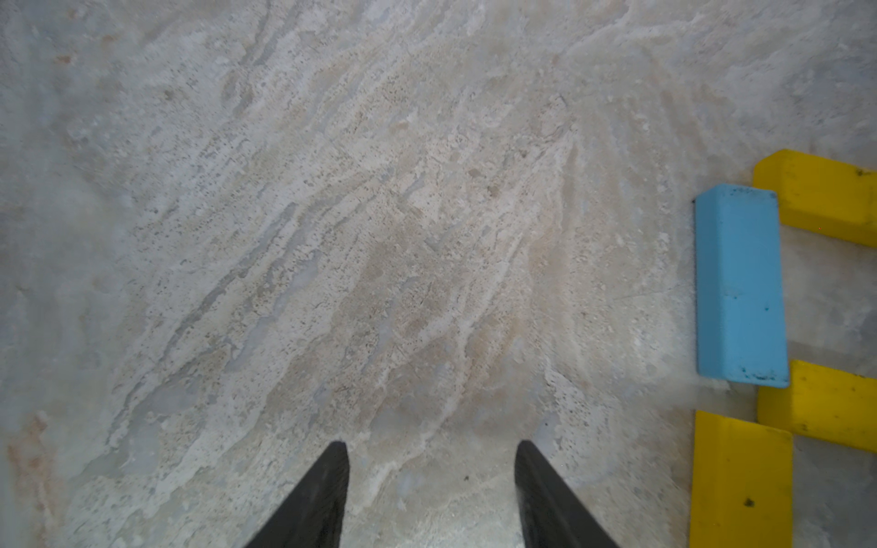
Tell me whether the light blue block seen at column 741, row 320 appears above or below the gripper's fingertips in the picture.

above

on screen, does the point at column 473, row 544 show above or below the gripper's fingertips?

below

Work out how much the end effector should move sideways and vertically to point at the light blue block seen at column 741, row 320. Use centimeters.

right 13.9 centimeters, up 1.0 centimeters

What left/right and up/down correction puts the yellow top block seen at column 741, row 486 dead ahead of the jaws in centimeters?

right 12.8 centimeters, down 4.1 centimeters

